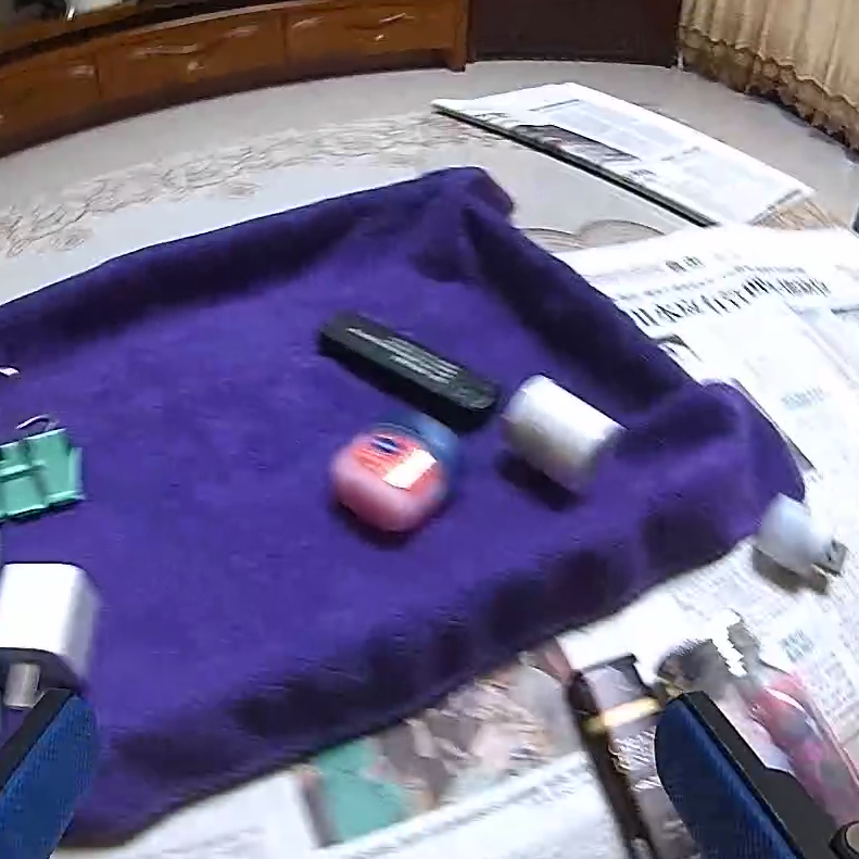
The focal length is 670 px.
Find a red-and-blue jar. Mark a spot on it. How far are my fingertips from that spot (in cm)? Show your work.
Where the fingertips would meet: pixel (376, 683), depth: about 13.1 cm
Red-and-blue jar: pixel (393, 474), depth: about 20.8 cm
Forward = object depth - fingertip depth = 20.8 - 13.1 = 7.7 cm
Right of the fingertips: about 0.5 cm
Down from the fingertips: about -4.6 cm
Total distance = sqrt(forward^2 + right^2 + down^2) = sqrt(7.7^2 + 0.5^2 + (-4.6)^2) = 9.0 cm
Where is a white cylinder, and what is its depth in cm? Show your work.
Pixel: (555, 427)
Edges: (508, 400), (597, 460)
Apparent size = sqrt((597 - 508)^2 + (460 - 400)^2) = 107 px
Actual size: about 3.6 cm
Distance from the camera = focal length * actual size / apparent size = 670 * 3.6 / 107 = 22.5 cm
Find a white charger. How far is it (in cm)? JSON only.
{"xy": [43, 615], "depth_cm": 16.9}
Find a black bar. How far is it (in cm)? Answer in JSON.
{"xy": [405, 359], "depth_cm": 25.3}
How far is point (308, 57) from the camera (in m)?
1.680
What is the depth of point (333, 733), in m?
0.172
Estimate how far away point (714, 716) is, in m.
0.093
